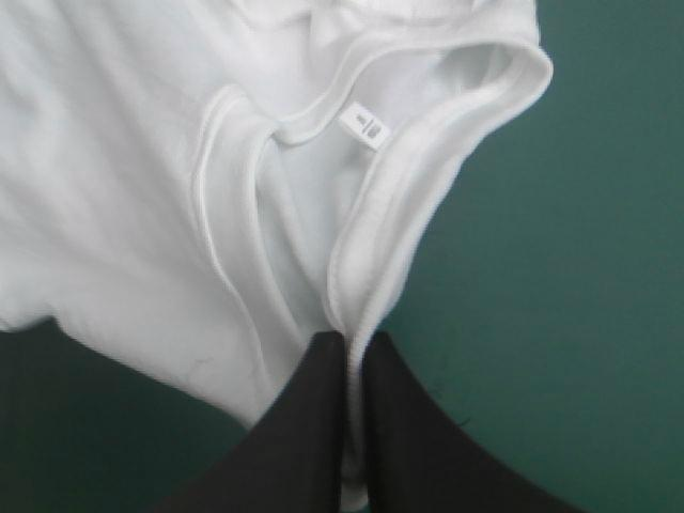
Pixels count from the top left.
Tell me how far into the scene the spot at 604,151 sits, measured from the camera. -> approximately 0.307 metres
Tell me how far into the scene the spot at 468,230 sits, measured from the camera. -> approximately 0.306 metres
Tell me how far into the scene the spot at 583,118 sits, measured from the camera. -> approximately 0.307 metres
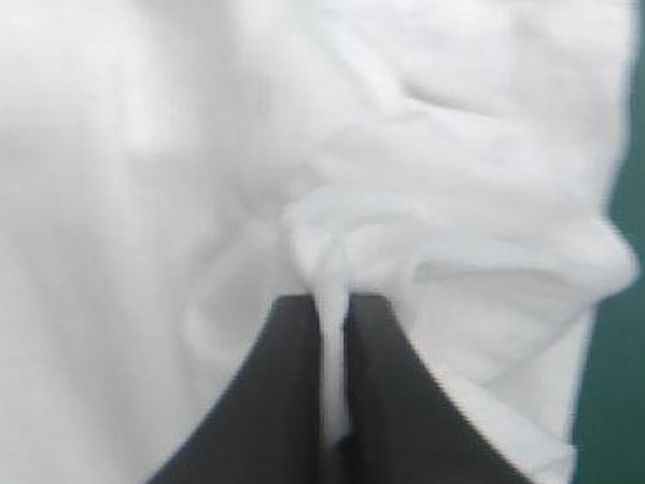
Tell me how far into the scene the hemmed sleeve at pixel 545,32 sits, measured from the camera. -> approximately 0.168 metres
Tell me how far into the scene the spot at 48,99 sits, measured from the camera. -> approximately 0.174 metres
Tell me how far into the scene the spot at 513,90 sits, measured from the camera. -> approximately 0.169 metres
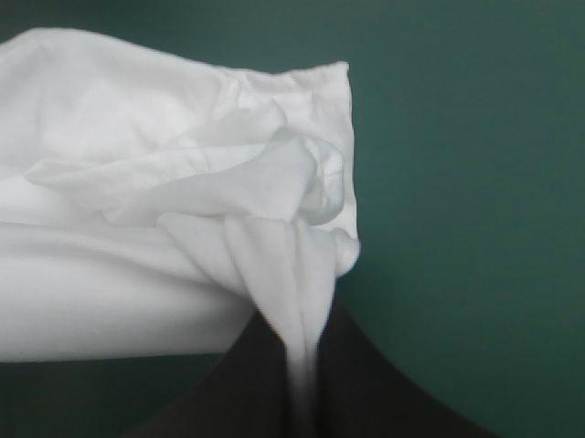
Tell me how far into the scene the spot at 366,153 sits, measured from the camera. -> approximately 0.256 metres
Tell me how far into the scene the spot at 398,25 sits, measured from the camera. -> approximately 0.259 metres
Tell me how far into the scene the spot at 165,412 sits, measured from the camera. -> approximately 0.066 metres
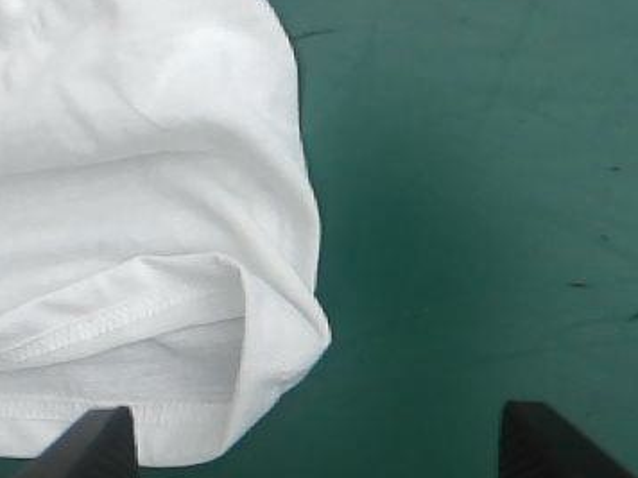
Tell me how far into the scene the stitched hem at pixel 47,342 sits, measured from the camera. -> approximately 0.269 metres
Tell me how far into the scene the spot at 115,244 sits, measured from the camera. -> approximately 0.265 metres
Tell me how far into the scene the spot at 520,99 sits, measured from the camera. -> approximately 0.254 metres
